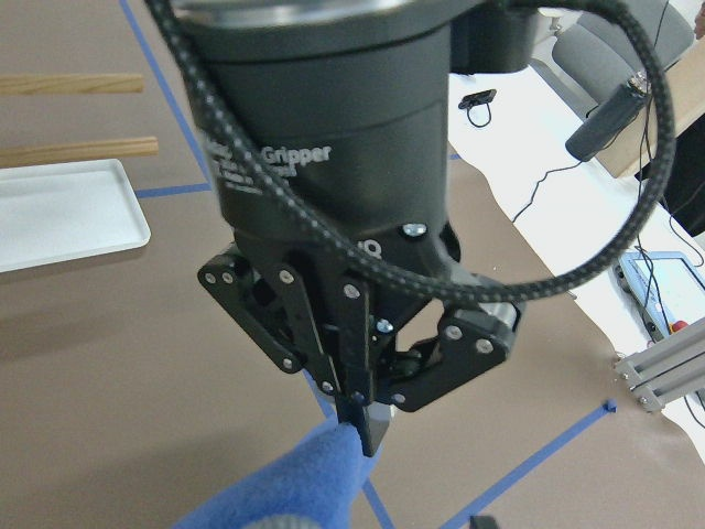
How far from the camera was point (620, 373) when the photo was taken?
0.625 meters

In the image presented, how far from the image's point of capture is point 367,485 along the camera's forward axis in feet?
1.399

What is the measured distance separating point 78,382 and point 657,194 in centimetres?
39.6

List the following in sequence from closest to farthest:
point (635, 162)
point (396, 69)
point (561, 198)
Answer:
point (396, 69)
point (561, 198)
point (635, 162)

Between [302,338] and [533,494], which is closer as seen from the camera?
[302,338]

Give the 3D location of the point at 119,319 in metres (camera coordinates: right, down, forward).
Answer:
(-0.196, 0.047, 0.427)

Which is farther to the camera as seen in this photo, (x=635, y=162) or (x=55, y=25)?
(x=635, y=162)

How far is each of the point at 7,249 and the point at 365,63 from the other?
427mm

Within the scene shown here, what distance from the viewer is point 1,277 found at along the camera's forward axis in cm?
40.9

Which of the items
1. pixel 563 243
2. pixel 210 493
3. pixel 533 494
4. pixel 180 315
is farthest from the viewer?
pixel 563 243

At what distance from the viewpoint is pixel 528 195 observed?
100.6 cm

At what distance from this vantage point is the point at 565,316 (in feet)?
2.164

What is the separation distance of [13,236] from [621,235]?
0.468m

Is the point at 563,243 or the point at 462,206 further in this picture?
the point at 563,243

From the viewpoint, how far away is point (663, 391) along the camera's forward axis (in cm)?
58.9

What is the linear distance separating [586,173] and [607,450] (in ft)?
2.538

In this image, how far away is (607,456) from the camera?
54.7 cm

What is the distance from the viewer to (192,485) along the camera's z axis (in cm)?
37.5

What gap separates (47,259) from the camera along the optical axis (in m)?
0.431

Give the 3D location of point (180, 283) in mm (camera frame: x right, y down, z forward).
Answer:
(-160, 19, 468)

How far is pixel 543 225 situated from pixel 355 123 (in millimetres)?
913

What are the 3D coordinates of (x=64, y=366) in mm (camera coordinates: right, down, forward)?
(-221, 79, 389)

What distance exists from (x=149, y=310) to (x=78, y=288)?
59 millimetres
